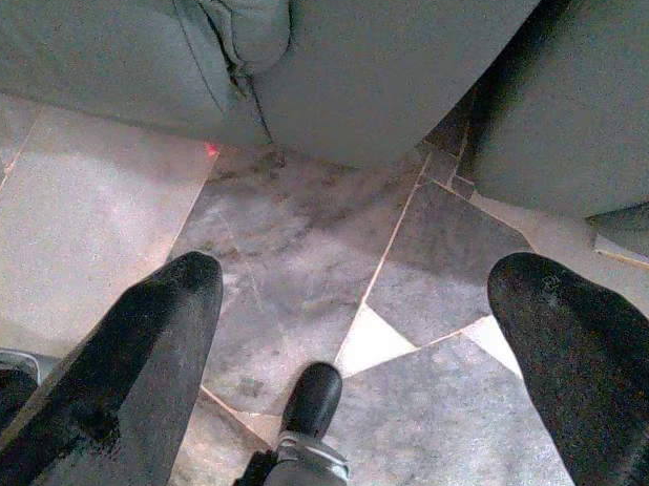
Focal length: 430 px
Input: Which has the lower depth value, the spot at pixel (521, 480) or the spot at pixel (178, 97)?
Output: spot at pixel (178, 97)
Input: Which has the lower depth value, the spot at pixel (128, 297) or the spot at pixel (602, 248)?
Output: spot at pixel (128, 297)
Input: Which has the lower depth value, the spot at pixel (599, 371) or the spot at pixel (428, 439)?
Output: spot at pixel (599, 371)
